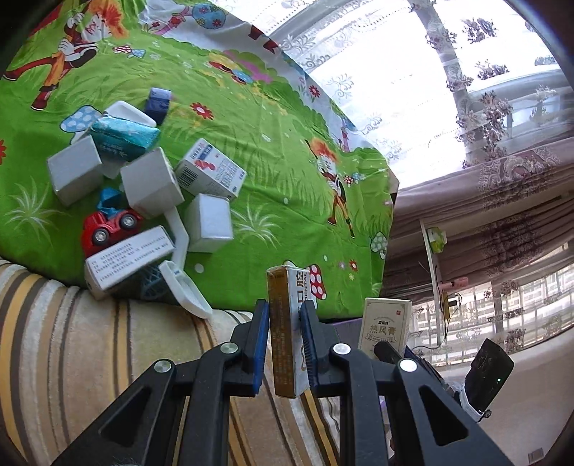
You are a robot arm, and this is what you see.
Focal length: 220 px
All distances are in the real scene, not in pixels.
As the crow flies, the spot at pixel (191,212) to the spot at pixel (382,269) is 48.0 cm.
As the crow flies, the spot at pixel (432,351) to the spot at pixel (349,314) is 157.3 cm.
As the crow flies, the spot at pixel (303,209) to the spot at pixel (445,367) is 186.6 cm.
